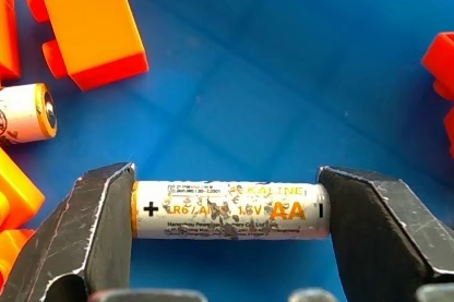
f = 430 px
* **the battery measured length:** 2 inches
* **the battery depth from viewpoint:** 4 inches
